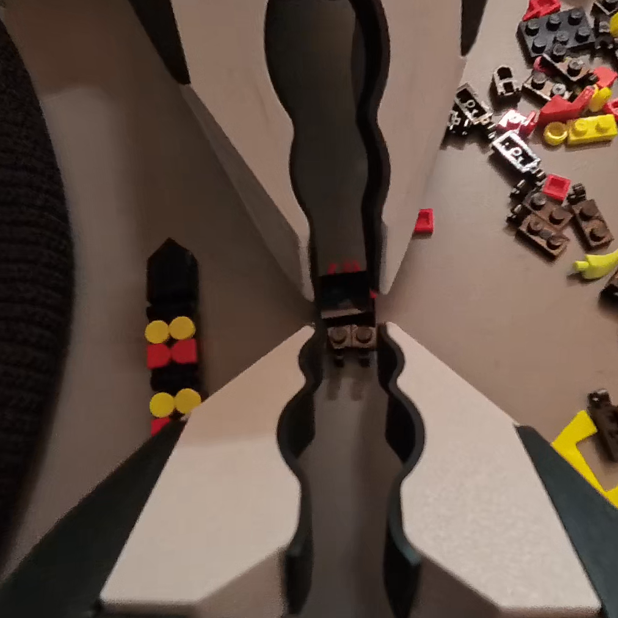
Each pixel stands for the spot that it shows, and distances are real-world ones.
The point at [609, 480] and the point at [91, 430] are 7 in apart.
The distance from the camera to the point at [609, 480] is 5 in.
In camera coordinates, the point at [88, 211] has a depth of 8 in.
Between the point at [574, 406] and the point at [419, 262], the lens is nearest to the point at [574, 406].
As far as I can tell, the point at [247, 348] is 7 in from the camera.
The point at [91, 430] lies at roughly 7 in from the camera.
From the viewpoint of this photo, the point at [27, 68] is 9 in away.
